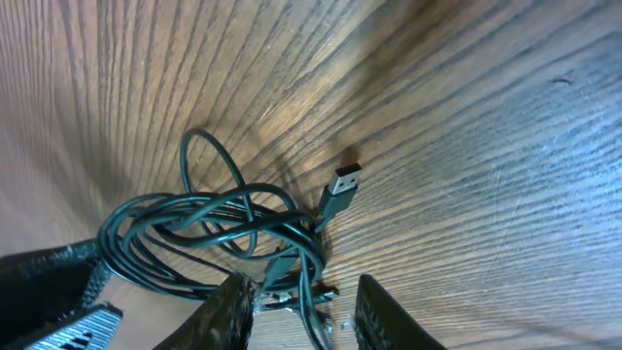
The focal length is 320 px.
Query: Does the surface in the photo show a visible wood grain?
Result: Yes, it does.
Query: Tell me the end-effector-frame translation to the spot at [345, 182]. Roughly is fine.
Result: 2 centimetres right, 1 centimetre up and 5 centimetres forward
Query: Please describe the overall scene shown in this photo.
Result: A bundled dark cable with a metal-tipped connector rests on a brown surface with a wood grain pattern. Dark gripper fingers reach in from the bottom edge, and another dark object is visible at the lower left. Much of the surface to the right is clear.
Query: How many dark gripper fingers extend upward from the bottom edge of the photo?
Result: There are two dark gripper fingers at the bottom edge.
